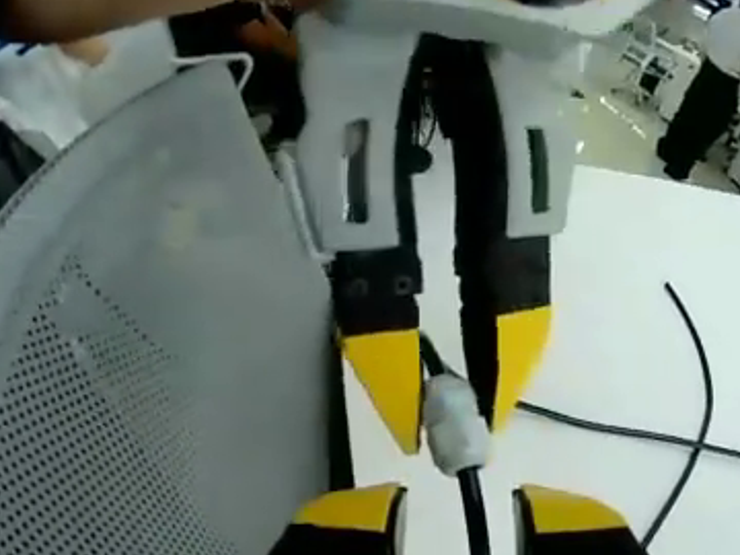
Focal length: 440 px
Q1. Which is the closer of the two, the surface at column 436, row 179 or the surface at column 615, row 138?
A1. the surface at column 436, row 179

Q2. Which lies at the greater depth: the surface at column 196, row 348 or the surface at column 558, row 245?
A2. the surface at column 558, row 245

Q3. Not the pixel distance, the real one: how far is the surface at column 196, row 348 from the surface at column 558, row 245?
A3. 422mm

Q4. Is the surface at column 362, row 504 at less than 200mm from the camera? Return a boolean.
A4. true

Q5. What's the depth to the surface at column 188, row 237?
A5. 220mm

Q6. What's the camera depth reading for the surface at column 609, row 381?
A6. 343mm

